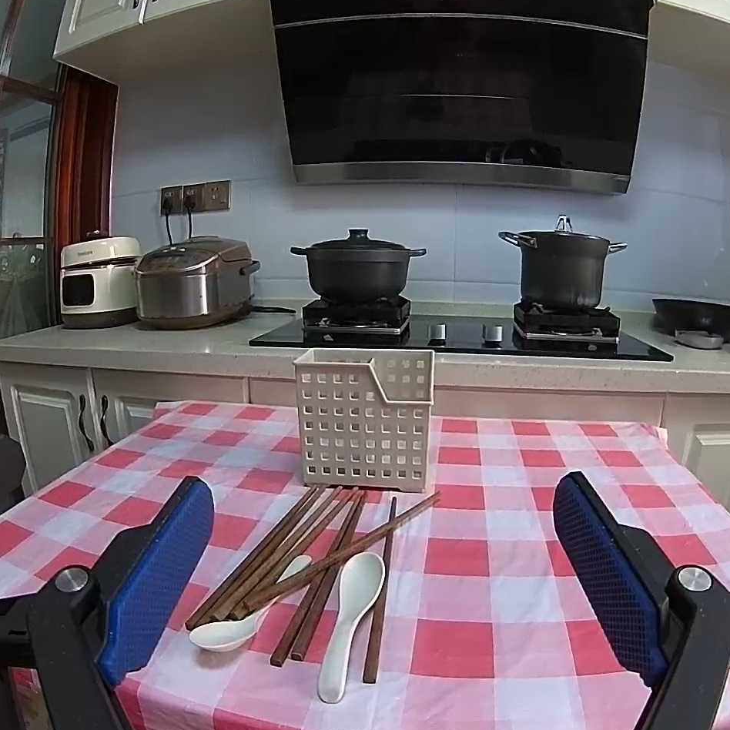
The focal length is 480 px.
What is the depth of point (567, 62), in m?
0.918
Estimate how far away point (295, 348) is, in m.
0.846
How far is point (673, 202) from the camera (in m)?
1.178
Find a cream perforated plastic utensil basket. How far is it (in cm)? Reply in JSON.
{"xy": [362, 400], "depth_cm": 50.1}
